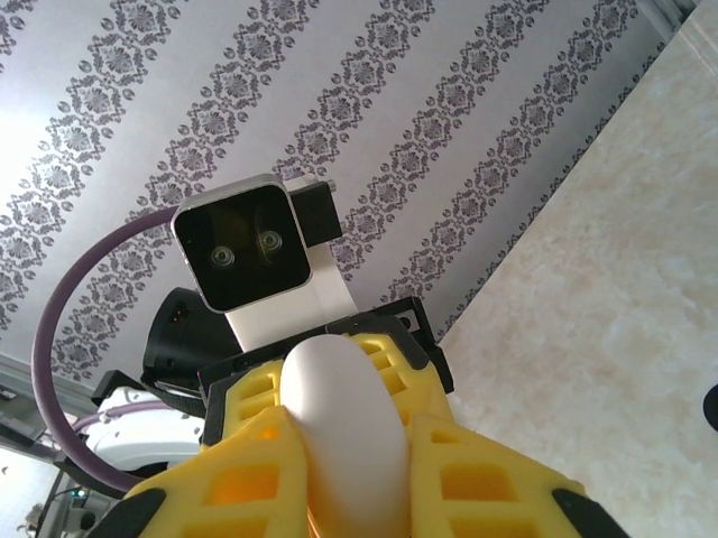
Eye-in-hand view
Question: Work out how far point (580,424) is from the camera's viewpoint. [millimeters] Leave out the unit.
Answer: 461

Question: Work out how far the case near (342,432) is from the camera's viewpoint. [millimeters] Leave out the unit.
Answer: 77

Question: Work out how far point (229,286) is from the camera's viewpoint. [millimeters] Leave out the unit.
Answer: 163

Question: Work out how far point (316,18) is from the camera's viewpoint. [millimeters] Leave out the unit.
Answer: 599

